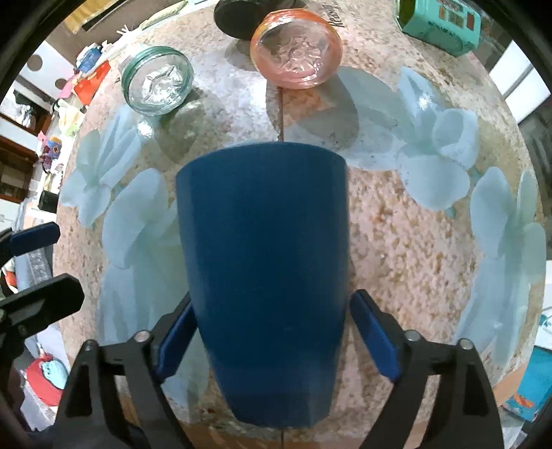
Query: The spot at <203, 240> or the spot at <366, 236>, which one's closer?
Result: the spot at <203, 240>
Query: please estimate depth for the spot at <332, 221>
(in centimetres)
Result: about 6.9 cm
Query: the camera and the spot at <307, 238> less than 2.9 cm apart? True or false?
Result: false
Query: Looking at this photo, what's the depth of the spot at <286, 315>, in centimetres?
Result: about 6.4 cm
